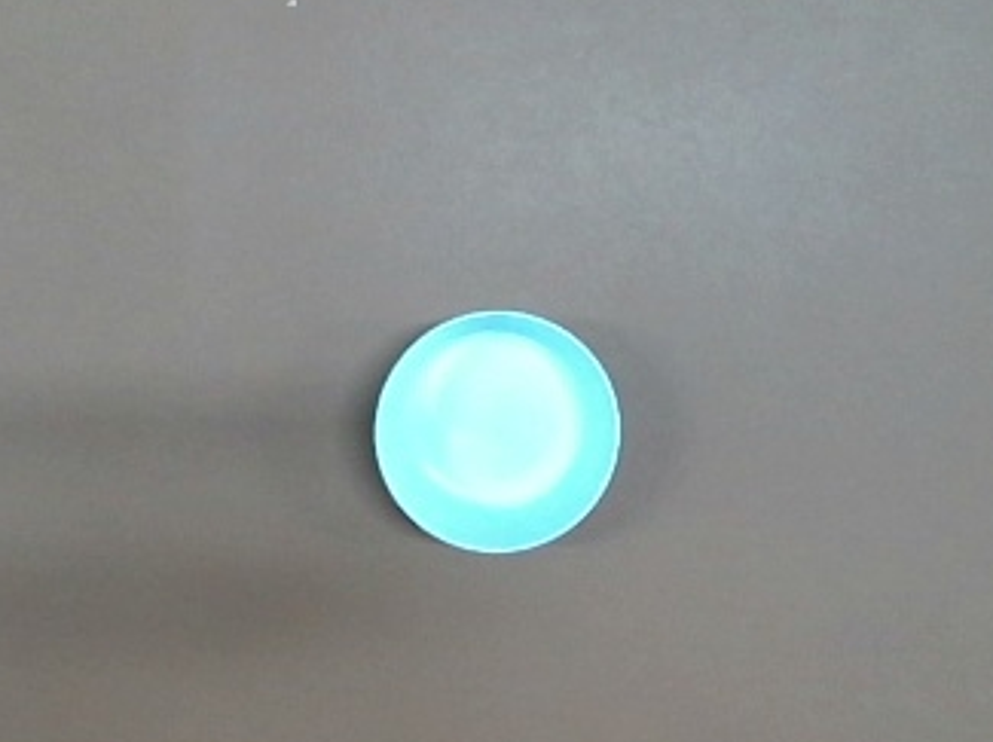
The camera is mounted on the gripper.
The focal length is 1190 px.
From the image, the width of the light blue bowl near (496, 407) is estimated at 12.5 centimeters.
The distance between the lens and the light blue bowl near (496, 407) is 61.9 centimeters.
